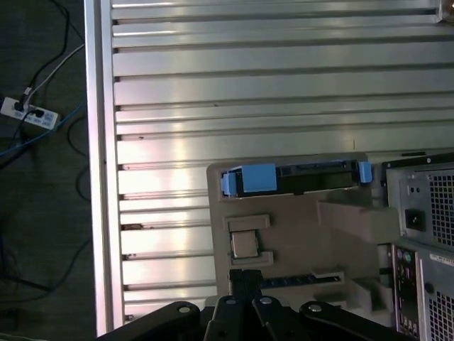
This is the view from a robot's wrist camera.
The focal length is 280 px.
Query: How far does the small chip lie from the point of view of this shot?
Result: 35.7cm
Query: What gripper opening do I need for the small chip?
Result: 3.3cm
